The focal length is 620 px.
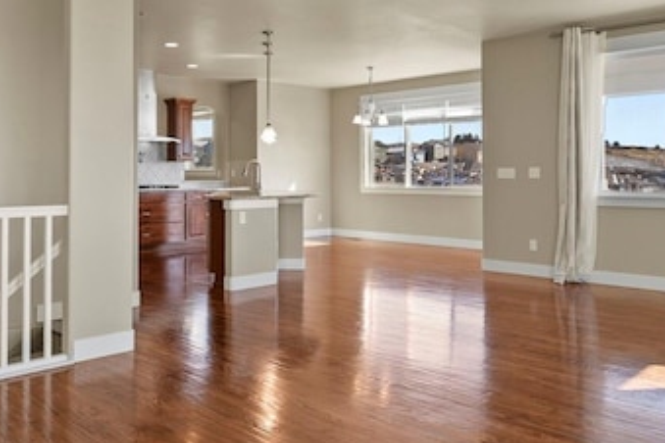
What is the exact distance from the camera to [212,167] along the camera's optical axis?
10312 mm

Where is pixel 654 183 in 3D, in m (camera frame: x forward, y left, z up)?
(6.58, -3.23, 0.41)

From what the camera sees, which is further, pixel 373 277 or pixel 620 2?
pixel 373 277

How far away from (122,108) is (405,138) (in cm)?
702

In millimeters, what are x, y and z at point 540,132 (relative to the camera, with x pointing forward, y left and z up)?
(7053, -2281, 1009)

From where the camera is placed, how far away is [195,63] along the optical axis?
27.5ft

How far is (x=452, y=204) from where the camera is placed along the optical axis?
969 centimetres

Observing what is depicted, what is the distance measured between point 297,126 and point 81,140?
7.09m

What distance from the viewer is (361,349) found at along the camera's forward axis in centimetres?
409

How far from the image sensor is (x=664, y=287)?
638 centimetres

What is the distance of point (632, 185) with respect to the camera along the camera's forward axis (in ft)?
22.0

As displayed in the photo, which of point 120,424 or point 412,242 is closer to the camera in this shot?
point 120,424

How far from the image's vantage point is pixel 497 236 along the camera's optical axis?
24.5 feet

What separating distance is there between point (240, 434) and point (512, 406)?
1.34 meters

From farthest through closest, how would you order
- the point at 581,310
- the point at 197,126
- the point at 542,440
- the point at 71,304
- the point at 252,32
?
the point at 197,126 → the point at 252,32 → the point at 581,310 → the point at 71,304 → the point at 542,440

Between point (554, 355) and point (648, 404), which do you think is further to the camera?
point (554, 355)

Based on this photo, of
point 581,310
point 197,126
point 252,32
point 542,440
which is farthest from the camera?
point 197,126

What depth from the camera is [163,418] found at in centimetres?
285

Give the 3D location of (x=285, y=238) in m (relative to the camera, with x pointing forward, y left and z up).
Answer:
(7.37, 0.58, -0.19)

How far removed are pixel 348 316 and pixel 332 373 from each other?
147cm

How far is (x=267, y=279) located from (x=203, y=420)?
3.61 meters

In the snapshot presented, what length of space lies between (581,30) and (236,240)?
4.18 metres

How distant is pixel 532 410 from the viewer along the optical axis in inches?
122
